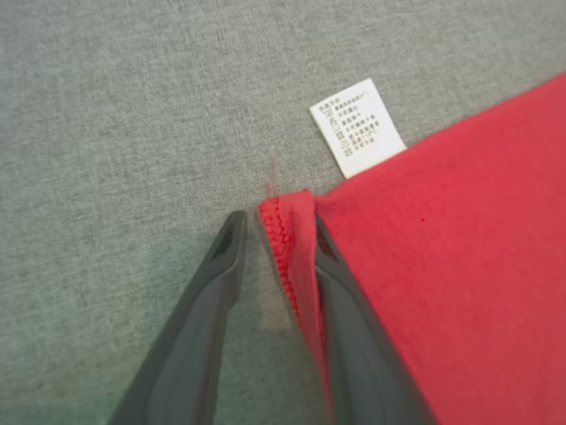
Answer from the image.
line length point 164,41 to point 408,181 (cm): 10.3
point 39,18 camera range (cm): 9.3
point 164,41 depth (cm): 9.9
point 441,185 to point 124,108 dist (cm): 11.8
point 130,56 camera depth (cm): 9.6
point 130,56 ↔ point 39,18 distance (cm): 3.8
